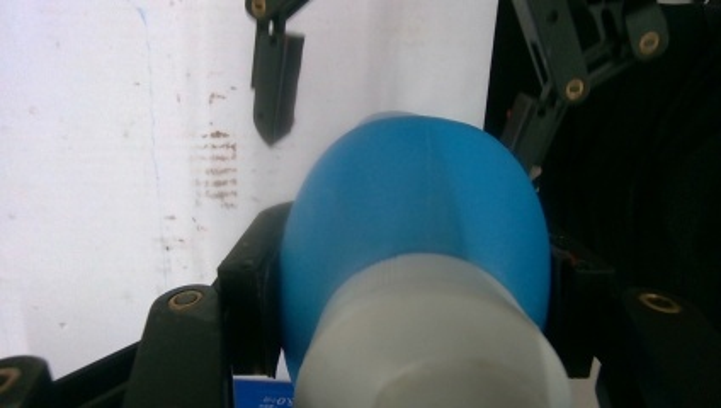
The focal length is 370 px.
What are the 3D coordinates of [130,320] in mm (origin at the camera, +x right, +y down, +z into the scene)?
(-258, 129, 410)

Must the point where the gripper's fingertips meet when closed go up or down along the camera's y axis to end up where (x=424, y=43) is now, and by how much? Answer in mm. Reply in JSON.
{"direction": "up", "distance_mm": 155}

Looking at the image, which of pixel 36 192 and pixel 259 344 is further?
pixel 36 192

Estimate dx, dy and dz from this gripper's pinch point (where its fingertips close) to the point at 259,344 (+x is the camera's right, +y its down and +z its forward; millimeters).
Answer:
(-31, 22, -35)

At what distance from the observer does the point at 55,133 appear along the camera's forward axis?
364 mm

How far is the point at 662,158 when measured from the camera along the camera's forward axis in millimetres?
373

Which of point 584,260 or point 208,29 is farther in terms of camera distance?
point 208,29

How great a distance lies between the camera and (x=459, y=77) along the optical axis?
13.45 inches

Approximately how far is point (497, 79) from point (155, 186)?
0.355 metres

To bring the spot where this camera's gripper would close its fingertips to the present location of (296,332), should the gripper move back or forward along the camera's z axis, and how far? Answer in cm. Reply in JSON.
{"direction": "back", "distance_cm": 3.5}

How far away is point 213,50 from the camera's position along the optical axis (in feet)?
1.139

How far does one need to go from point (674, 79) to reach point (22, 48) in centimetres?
63.3

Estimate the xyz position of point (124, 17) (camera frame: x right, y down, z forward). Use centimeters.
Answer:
(-21.9, -17.4, 34.0)

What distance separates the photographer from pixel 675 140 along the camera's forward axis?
0.364m

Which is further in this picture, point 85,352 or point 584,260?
point 85,352

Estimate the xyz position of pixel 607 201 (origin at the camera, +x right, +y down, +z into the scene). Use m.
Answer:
(0.283, -0.004, 0.420)

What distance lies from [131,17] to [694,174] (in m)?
0.553

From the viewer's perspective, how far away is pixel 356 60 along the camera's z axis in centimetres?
33.4

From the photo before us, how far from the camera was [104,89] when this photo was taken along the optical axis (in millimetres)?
355

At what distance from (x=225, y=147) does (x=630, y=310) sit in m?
0.359

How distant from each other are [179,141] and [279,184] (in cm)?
10.8

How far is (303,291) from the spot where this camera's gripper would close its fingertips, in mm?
44

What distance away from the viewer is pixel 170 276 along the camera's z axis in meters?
0.396

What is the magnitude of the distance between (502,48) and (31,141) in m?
0.469

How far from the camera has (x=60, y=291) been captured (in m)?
0.401
